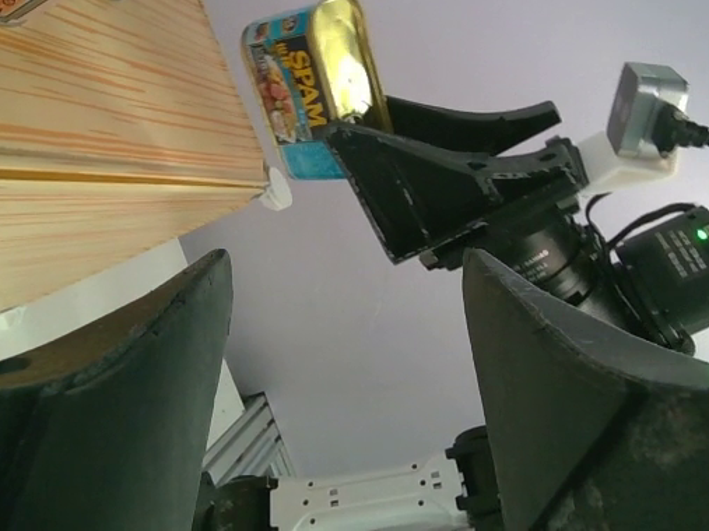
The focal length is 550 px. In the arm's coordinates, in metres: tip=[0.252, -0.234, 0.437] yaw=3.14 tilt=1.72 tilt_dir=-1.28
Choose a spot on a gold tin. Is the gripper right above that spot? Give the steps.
Gold tin: at (308, 56)
Spot straight below the gripper: (55, 381)
Gap right in the picture ≈ -0.020 m (as if seen from straight overhead; perspective puts the point's pixel right of the landing spot)
Gap up in the picture ≈ 0.149 m
Picture right, in the arm's axes = (cos(yaw), sin(yaw)) = (cos(3.14), sin(3.14)) = (-1.000, 0.002)
Picture up, in the arm's axes = (-sin(yaw), cos(yaw)) = (-0.002, -1.000)
Move = gap right × picture right + gap up × picture up = -0.020 × (-1.000, 0.002) + 0.149 × (-0.002, -1.000) = (0.020, -0.149) m
Goal = tip + move = (0.252, -0.234) + (0.020, -0.149) = (0.272, -0.383) m
Distance to move = √(0.020² + (-0.149)²) = 0.150 m
Lined up (within 0.02 m)? 0.150 ≥ 0.02, so no
